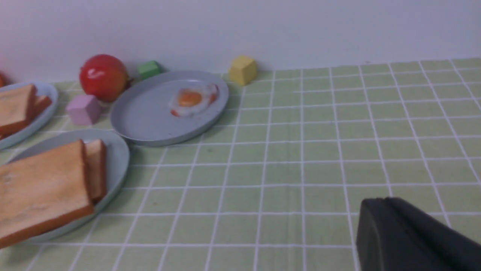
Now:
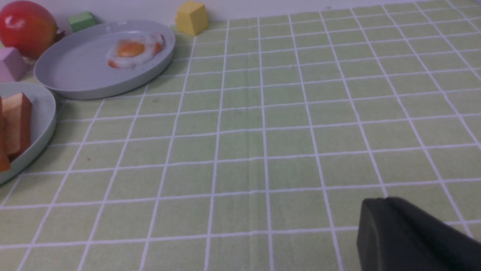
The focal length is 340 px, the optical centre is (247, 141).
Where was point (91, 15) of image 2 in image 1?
[156, 65]
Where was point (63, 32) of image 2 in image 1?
[132, 79]
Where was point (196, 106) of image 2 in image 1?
[244, 158]
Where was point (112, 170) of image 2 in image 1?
[173, 215]
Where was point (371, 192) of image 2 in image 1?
hidden
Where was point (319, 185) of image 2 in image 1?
[351, 245]
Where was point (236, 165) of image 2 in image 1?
[278, 219]
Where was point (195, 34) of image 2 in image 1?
[245, 84]
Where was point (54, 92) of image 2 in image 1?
[126, 139]
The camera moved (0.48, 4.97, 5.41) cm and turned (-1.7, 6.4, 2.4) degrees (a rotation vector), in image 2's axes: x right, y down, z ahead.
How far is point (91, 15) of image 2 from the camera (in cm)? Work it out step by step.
In image 1: (156, 65)
Lens distortion: small
Without the rotation = (156, 65) rotated by (1.7, -6.4, -2.4) degrees = (110, 56)
Parallax in y = 56 - 15 = 41 px
Pixels from centre = 56 - 141 = -85 px
Depth = (focal length * move down - pixels from centre * move ahead) / parallax = (340 * 4.97 - (-85) * 5.41) / 41 = (1689.8 - (-459.85)) / 41 = 2149.65 / 41 = 52.4 cm
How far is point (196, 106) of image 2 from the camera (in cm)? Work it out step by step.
In image 1: (244, 158)
Lens distortion: small
Without the rotation = (244, 158) rotated by (1.7, -6.4, -2.4) degrees = (206, 149)
Parallax in y = 149 - 106 = 43 px
Pixels from centre = 149 - 141 = 8 px
Depth = (focal length * move down - pixels from centre * move ahead) / parallax = (340 * 4.97 - 8 * 5.41) / 43 = (1689.8 - 43.28) / 43 = 1646.52 / 43 = 38.3 cm
